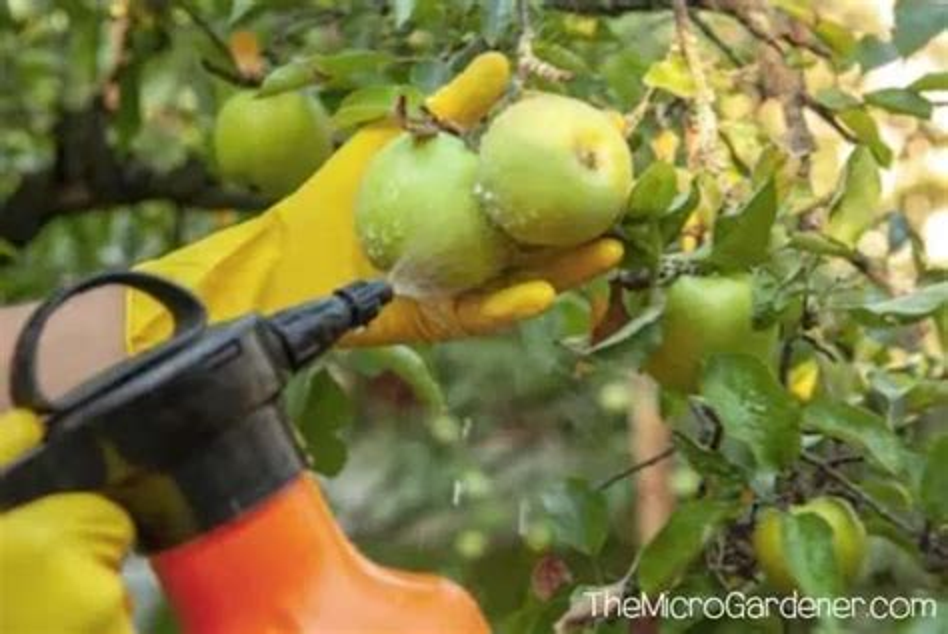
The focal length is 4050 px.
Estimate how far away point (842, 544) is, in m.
1.751
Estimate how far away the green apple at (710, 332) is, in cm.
171.8
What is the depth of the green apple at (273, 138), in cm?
194.1
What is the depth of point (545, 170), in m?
1.637
